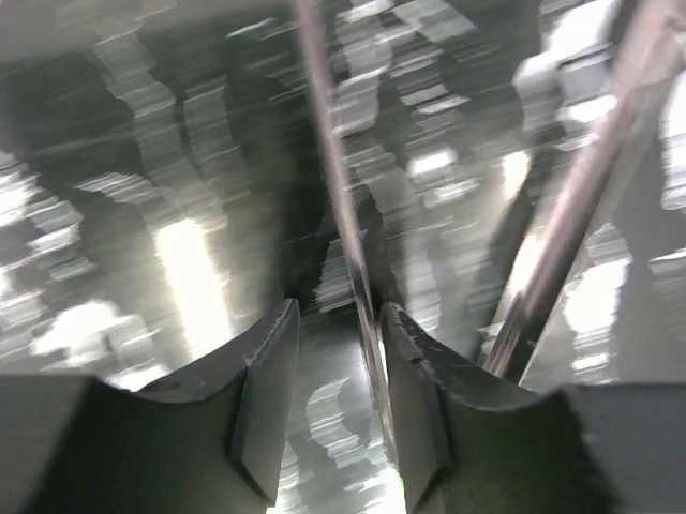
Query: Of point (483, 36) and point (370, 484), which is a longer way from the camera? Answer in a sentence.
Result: Checking point (483, 36) against point (370, 484), the farther from the camera turns out to be point (370, 484).
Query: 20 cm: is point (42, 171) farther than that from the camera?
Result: Nope
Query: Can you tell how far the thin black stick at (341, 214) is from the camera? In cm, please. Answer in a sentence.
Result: The camera depth at the thin black stick at (341, 214) is 14.5 cm.
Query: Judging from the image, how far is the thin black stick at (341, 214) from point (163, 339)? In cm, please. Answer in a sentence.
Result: As the crow flies, the thin black stick at (341, 214) to point (163, 339) is 8.0 cm.
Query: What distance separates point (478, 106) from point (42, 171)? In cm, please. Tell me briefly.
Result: Going straight from point (478, 106) to point (42, 171) covers 14.5 cm.
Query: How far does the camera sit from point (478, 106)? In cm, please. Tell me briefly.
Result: Point (478, 106) has a depth from the camera of 13.8 cm.
